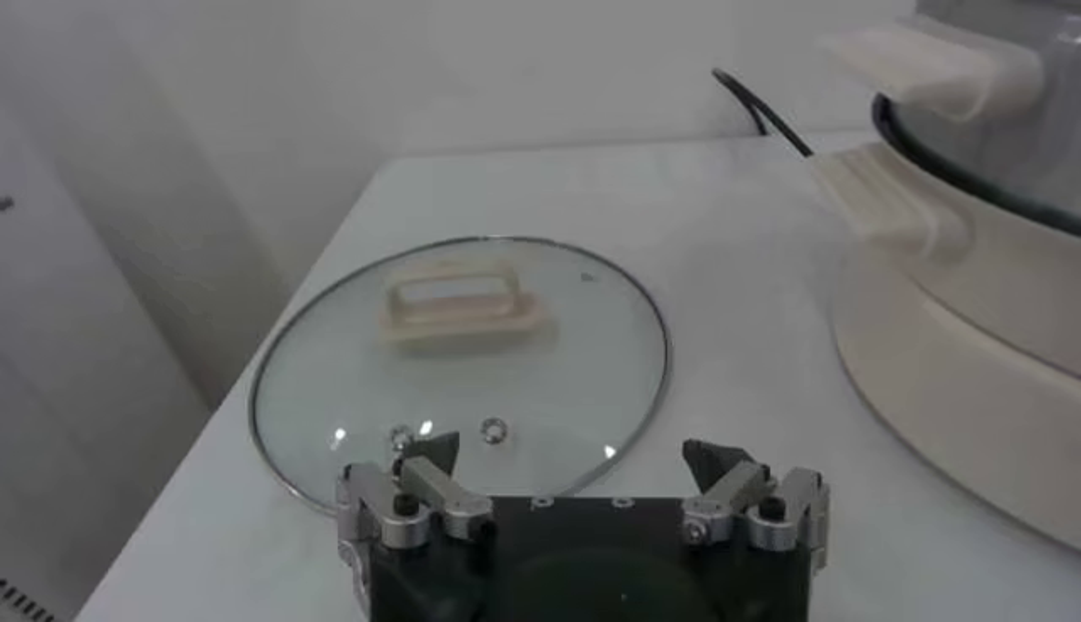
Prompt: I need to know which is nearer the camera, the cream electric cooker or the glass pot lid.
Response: the cream electric cooker

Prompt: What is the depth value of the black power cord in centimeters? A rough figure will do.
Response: ~63 centimetres

